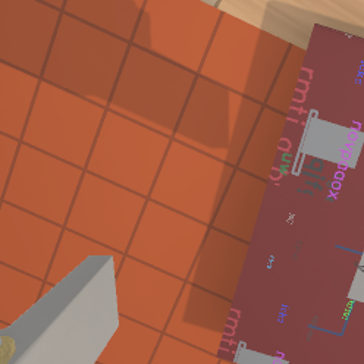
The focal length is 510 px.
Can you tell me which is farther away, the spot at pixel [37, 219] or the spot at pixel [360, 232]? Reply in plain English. The spot at pixel [37, 219] is deeper.
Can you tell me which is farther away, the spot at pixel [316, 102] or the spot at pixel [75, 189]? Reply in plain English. The spot at pixel [75, 189] is deeper.
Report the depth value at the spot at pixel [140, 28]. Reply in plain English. About 201 mm.
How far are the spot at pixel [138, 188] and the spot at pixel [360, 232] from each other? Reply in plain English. Estimated: 92 mm.
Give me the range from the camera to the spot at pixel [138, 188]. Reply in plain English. Around 221 mm.
